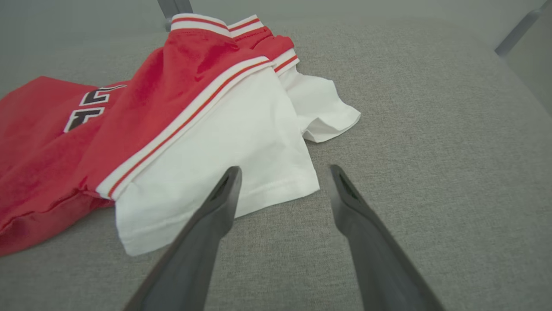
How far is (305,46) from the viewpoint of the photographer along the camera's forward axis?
10.35 inches

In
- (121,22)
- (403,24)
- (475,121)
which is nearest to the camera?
(475,121)

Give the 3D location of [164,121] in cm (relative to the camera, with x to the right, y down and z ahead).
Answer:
(-8.1, -2.4, 15.3)

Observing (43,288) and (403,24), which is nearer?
(43,288)

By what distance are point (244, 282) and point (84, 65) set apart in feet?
1.026

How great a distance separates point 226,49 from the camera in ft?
0.664

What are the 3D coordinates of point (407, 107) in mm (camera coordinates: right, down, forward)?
(133, -48, 214)

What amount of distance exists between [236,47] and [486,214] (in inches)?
10.47

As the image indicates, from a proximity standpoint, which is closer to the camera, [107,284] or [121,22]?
[107,284]

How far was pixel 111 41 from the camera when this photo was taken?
11.16 inches

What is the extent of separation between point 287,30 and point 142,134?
235 millimetres

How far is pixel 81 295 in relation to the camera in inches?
5.49

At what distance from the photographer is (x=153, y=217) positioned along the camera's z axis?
11.9 cm

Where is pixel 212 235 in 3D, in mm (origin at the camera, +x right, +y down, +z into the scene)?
(-22, 28, 75)

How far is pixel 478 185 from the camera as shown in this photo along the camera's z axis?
177 mm

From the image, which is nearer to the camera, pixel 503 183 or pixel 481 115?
pixel 503 183

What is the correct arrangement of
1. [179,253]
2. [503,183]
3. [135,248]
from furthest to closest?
[503,183]
[135,248]
[179,253]

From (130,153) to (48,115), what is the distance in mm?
103

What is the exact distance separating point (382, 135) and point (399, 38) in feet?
0.543

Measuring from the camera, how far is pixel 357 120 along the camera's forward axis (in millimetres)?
196

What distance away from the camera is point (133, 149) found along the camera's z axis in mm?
136

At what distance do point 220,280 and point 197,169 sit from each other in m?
0.078

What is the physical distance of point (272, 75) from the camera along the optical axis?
184 mm
